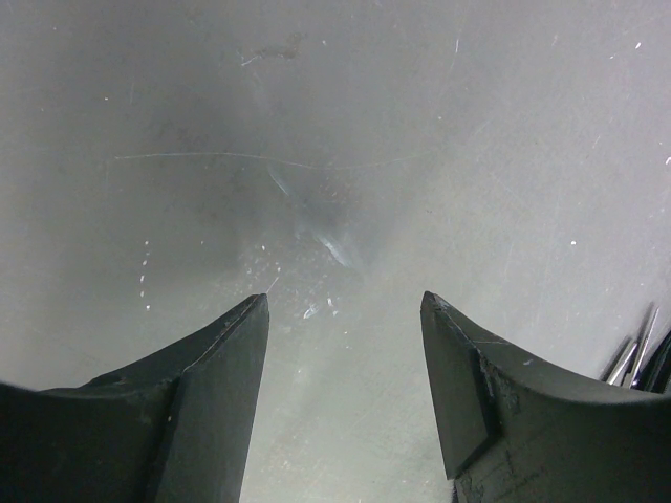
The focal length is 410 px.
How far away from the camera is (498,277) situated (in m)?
0.228

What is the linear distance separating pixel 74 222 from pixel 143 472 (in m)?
0.100

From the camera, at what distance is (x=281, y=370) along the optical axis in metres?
0.191

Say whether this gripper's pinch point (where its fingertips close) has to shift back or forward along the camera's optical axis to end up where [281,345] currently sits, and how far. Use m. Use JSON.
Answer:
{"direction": "forward", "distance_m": 0.036}

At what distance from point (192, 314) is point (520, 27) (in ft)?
0.597

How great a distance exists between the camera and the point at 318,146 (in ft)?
0.515

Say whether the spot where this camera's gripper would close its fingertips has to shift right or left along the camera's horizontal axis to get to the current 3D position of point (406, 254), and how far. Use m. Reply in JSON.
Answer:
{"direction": "right", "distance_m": 0.030}

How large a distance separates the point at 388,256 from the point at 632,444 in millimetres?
148

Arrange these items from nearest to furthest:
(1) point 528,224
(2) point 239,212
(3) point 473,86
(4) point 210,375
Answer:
(4) point 210,375 → (2) point 239,212 → (3) point 473,86 → (1) point 528,224

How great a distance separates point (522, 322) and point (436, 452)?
10.3cm

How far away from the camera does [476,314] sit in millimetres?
232

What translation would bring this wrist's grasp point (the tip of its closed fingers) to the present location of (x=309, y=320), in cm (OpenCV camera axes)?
(-1.5, 1.2, 3.8)

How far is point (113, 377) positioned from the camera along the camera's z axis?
0.076 meters

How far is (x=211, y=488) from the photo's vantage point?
0.089 metres

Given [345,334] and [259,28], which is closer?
[259,28]

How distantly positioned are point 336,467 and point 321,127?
0.188 meters

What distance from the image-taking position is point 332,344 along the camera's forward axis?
198mm

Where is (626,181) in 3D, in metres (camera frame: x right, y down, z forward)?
(0.170, -0.042, 0.242)

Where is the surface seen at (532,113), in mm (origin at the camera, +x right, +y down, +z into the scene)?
(91, -66, 193)

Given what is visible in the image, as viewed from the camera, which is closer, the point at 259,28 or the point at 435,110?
the point at 259,28

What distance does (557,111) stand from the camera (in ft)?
0.654

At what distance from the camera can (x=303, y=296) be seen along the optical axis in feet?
0.592

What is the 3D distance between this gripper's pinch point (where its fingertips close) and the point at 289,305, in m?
0.038

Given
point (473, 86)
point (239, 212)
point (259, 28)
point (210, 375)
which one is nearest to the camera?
point (210, 375)

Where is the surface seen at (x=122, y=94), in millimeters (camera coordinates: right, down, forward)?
(-67, -48, 125)

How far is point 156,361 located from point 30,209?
7.9cm

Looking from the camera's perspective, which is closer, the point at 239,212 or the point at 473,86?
the point at 239,212
